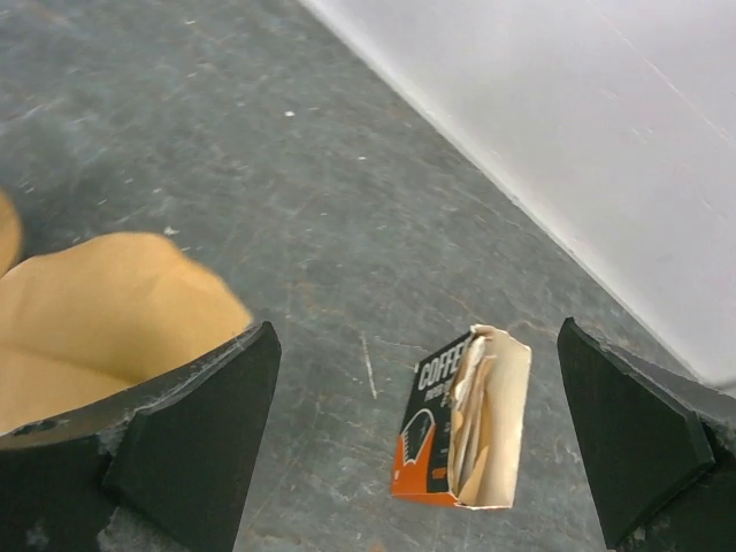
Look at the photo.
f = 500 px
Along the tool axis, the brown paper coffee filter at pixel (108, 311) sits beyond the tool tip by 6.7 centimeters.
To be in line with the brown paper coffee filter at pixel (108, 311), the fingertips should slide 16.2 centimeters to the left.
